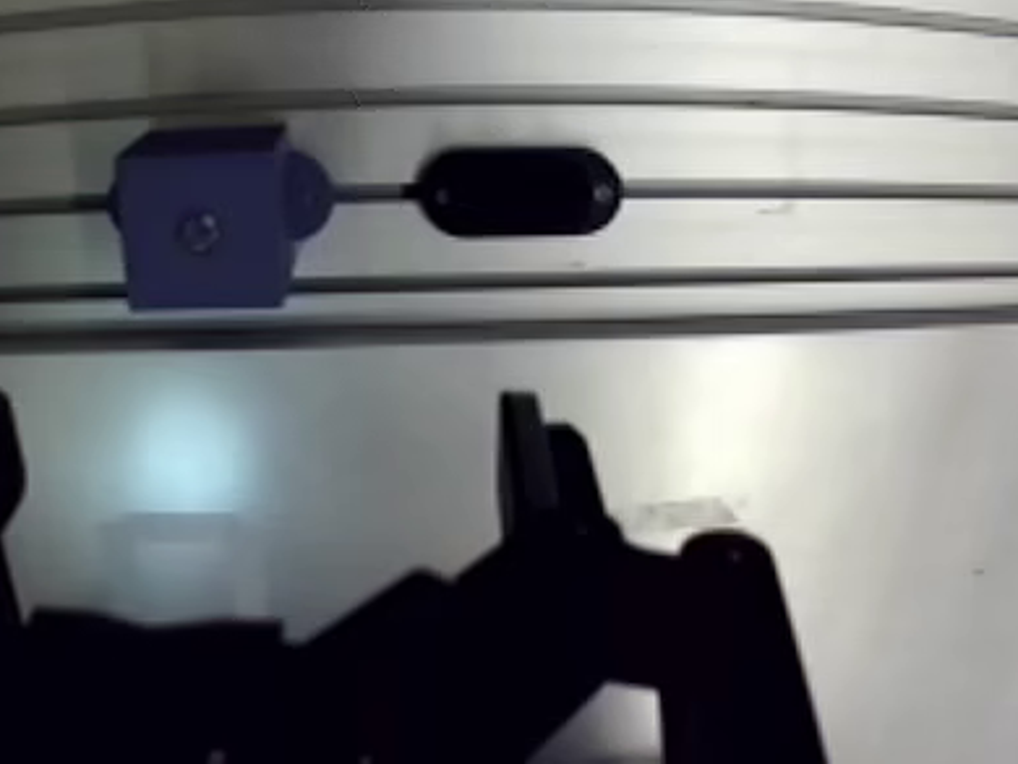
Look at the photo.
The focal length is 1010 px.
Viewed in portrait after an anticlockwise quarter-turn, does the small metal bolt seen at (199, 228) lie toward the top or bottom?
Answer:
Bottom.
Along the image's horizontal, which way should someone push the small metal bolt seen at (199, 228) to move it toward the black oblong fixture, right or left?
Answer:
Right.
